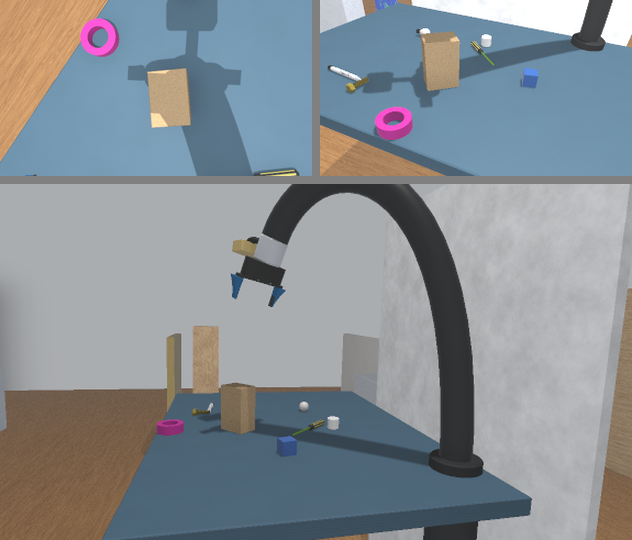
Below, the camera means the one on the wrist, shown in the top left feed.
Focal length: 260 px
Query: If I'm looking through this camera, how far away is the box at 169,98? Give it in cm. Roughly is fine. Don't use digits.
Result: twenty-eight centimetres
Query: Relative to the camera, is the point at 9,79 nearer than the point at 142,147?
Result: no
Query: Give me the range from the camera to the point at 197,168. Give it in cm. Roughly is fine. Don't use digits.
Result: thirty-eight centimetres
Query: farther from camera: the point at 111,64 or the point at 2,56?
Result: the point at 2,56
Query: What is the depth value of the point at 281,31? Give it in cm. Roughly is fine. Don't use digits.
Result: thirty-six centimetres
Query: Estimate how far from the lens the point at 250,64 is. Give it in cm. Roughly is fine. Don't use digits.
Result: thirty-seven centimetres
